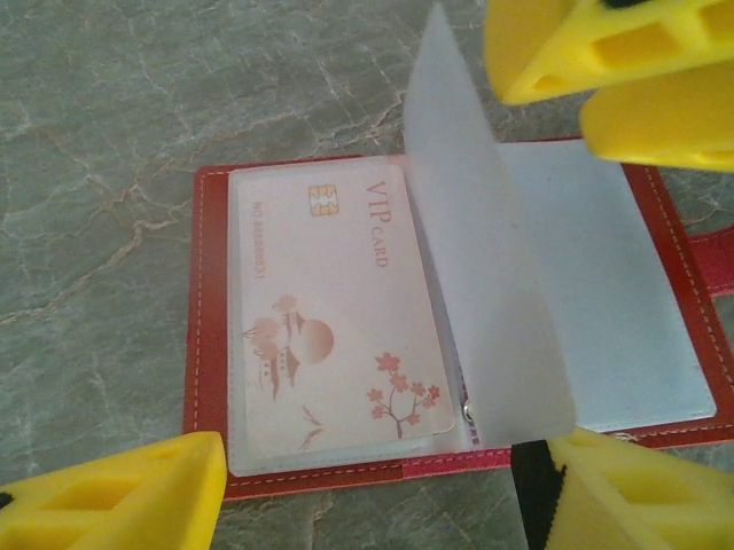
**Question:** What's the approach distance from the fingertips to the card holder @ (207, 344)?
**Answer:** 3.9 cm.

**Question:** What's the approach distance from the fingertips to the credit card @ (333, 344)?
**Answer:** 3.6 cm.

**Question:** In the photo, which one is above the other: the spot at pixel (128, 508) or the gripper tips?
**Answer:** The gripper tips.

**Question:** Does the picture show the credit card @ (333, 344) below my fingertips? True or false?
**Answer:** False.

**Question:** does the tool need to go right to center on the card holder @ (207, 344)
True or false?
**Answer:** False.

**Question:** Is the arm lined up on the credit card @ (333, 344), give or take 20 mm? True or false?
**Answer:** True.

